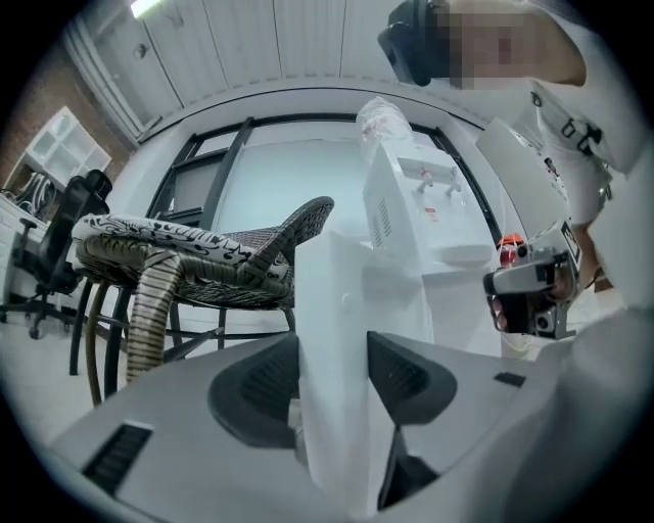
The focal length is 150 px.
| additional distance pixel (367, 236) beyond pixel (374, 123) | 52.7 centimeters |
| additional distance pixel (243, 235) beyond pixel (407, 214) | 23.3 centimeters |
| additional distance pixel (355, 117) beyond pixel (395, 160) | 119.1 centimeters |
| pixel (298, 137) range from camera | 145.4 centimeters |
